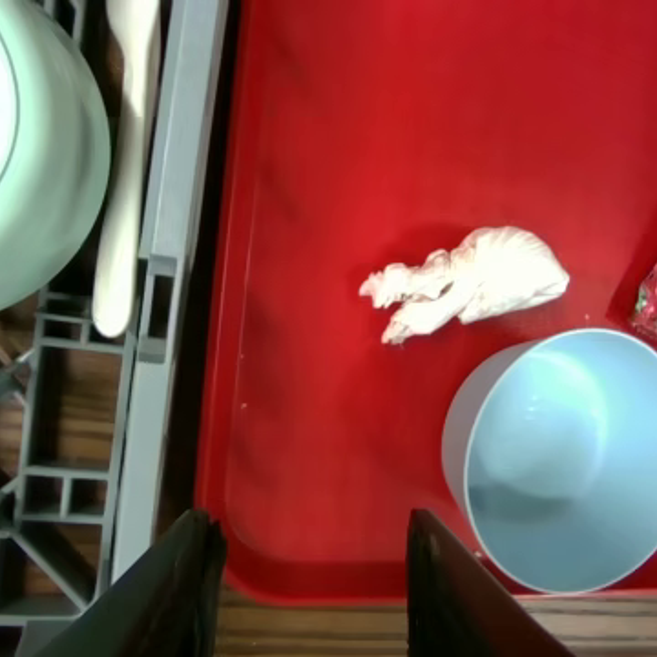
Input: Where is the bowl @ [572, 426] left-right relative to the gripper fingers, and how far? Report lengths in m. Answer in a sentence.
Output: The horizontal offset in the image from the tool tip to the bowl @ [572, 426] is 0.135 meters right.
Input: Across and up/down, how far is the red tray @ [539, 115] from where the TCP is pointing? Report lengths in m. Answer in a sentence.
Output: Getting the TCP in line with the red tray takes 0.112 meters right and 0.039 meters up.
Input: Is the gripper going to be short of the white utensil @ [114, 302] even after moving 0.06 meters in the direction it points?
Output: Yes.
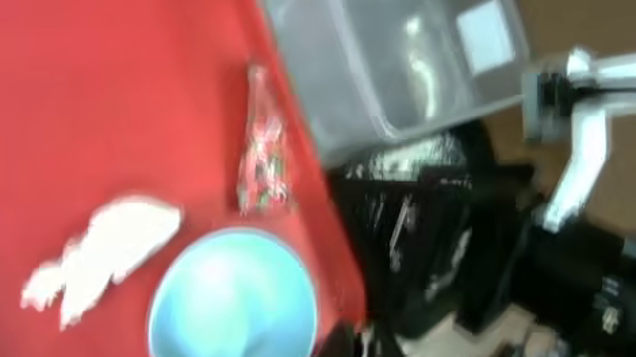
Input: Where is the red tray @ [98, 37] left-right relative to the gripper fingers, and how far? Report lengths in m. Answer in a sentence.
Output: The horizontal offset in the image from the tool tip to the red tray is 0.184 meters left.
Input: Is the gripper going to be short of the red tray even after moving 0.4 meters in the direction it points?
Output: No.
